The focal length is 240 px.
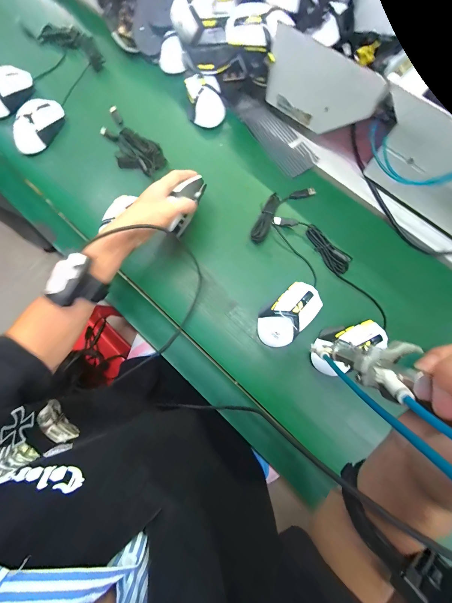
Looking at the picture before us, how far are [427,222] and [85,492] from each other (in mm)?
629

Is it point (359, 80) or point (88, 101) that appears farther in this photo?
point (88, 101)

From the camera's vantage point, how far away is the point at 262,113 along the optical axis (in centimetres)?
51.3

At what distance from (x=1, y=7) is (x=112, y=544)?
3.680ft

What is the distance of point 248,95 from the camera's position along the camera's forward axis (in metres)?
0.52

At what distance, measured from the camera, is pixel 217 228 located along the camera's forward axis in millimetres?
567

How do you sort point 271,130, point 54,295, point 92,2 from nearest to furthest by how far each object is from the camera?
point 54,295
point 271,130
point 92,2

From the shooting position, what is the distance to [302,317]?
0.39 meters

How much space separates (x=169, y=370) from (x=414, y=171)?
23.16 inches

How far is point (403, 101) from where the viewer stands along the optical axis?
34.4 centimetres

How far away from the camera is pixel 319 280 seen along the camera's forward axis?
447 millimetres

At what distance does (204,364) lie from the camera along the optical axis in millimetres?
410

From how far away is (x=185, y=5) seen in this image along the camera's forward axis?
1.487 ft

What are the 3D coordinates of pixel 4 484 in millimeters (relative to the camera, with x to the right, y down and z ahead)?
(-171, 141, 187)

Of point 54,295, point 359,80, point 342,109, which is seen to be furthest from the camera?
point 342,109

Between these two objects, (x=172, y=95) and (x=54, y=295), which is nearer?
(x=54, y=295)

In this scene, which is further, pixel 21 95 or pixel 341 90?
pixel 21 95

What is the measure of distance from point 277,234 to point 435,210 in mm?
275

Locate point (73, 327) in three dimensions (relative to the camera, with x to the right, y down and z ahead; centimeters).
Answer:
(-21.9, 3.7, 34.9)

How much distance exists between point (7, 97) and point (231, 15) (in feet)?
1.64

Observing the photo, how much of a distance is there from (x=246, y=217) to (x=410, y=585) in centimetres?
54.6

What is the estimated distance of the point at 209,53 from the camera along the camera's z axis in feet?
1.60

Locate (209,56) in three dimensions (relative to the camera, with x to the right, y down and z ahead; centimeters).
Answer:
(-3.4, -49.5, 49.0)
